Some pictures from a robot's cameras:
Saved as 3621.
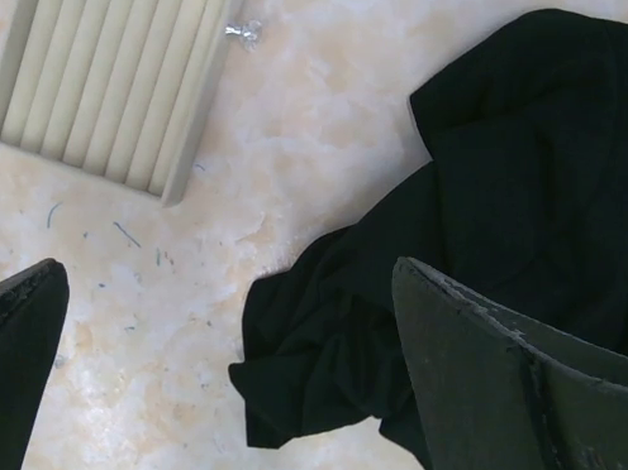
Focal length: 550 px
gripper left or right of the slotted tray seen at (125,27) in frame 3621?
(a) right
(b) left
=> a
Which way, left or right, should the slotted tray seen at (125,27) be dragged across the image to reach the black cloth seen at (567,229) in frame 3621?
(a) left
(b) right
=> b
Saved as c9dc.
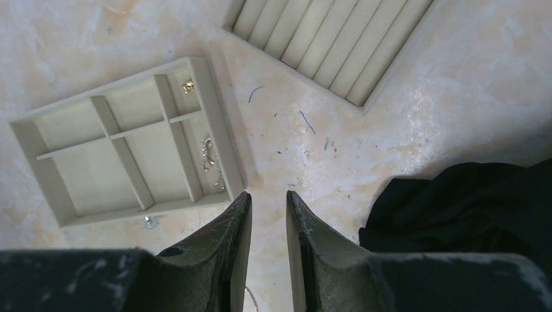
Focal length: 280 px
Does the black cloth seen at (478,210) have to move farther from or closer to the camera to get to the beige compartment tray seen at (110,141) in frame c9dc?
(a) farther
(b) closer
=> a
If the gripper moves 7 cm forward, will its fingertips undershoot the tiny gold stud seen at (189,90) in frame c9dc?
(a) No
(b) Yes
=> b
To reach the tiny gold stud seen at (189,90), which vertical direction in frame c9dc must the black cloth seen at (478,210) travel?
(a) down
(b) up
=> b
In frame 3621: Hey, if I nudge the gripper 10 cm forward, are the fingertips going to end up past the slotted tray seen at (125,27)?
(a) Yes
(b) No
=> b
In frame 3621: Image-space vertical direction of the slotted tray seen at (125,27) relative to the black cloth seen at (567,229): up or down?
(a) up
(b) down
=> a
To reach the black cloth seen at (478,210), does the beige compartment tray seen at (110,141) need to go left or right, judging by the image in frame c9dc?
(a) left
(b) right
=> b
